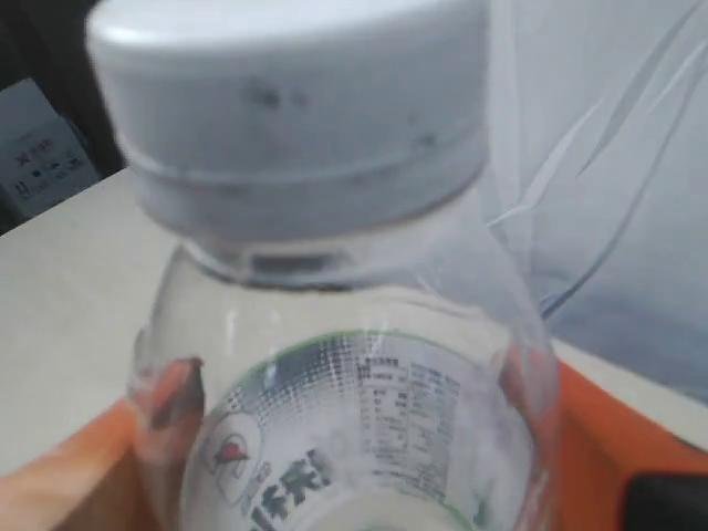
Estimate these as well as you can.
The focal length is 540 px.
Out of the spot at pixel 703,429 and the spot at pixel 139,232, closest to the camera is the spot at pixel 703,429.
From where the picture was taken, the spot at pixel 38,193 is about 155 centimetres away.
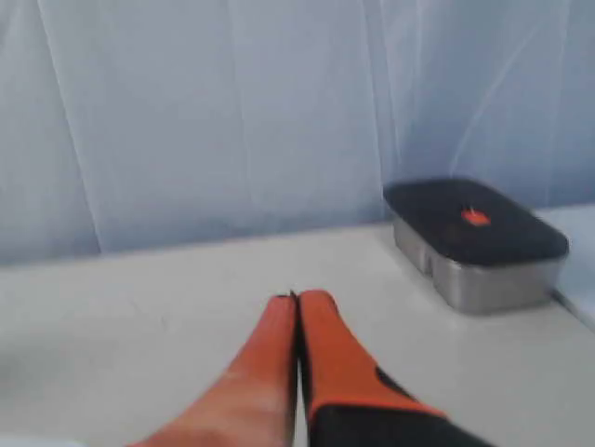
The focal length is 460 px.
Out of the dark-lidded metal box at 474,242 and the spot at pixel 414,140, closest to the camera is the dark-lidded metal box at 474,242.
From where the picture was taken, the spot at pixel 439,302 is about 54 centimetres away.
